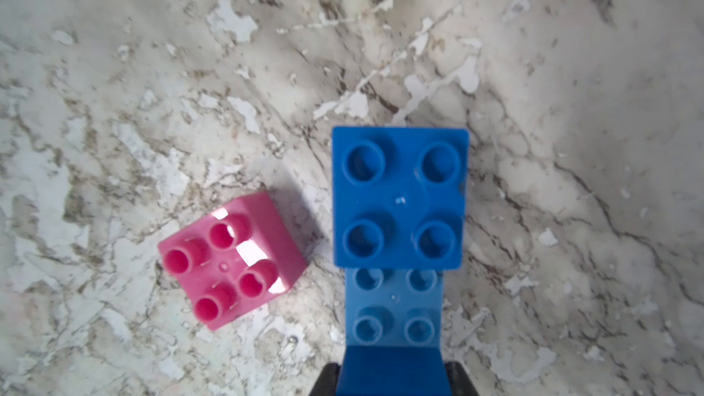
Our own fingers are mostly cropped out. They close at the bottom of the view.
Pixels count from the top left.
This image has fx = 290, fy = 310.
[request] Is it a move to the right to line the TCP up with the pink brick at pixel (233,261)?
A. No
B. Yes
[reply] A. No
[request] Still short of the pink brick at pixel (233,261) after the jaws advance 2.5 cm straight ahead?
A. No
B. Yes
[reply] A. No
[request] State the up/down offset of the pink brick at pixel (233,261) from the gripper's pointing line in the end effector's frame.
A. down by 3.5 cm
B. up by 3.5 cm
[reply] B. up by 3.5 cm
